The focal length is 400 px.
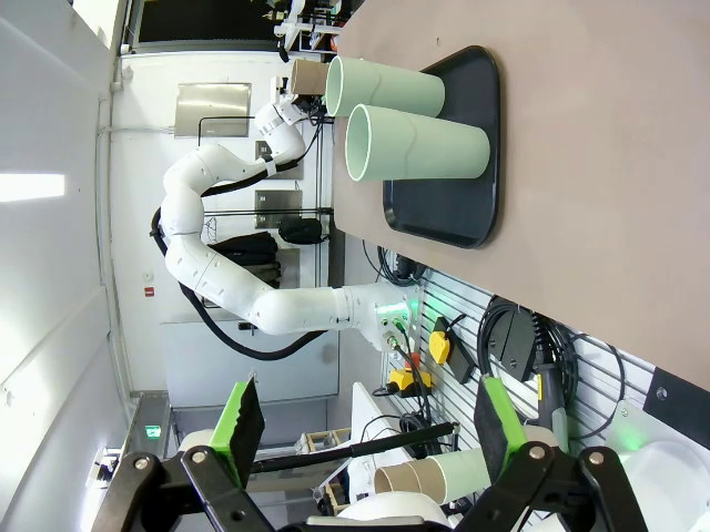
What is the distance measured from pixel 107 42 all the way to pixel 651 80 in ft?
15.540

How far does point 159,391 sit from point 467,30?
494.5 centimetres

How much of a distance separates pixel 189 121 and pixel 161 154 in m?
0.464

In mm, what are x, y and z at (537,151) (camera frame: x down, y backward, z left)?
(-131, -379, -189)

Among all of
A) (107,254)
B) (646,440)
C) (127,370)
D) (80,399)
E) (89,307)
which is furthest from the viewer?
(127,370)

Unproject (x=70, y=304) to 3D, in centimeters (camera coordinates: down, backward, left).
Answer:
(23.8, -281.2, 242.3)

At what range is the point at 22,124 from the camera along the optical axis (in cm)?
185.5

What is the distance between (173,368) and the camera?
12.868 feet

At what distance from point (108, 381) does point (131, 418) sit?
75.4cm

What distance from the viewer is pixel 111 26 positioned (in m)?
3.103

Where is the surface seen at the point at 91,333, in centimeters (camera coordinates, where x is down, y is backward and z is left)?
(53.2, -317.8, 247.4)

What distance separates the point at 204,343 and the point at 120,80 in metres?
3.034

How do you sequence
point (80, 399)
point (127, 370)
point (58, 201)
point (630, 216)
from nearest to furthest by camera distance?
point (630, 216) → point (58, 201) → point (80, 399) → point (127, 370)

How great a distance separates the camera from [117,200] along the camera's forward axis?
378.2cm

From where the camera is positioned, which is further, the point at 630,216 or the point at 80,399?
the point at 80,399

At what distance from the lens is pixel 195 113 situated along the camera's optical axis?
3835mm

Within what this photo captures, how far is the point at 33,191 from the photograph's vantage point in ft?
7.013

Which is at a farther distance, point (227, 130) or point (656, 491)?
point (227, 130)

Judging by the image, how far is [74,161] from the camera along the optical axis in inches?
112.13

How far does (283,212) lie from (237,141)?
931 mm

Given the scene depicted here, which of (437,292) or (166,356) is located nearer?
(437,292)

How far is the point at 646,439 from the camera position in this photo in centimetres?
36.9

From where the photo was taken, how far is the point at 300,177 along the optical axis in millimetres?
4317
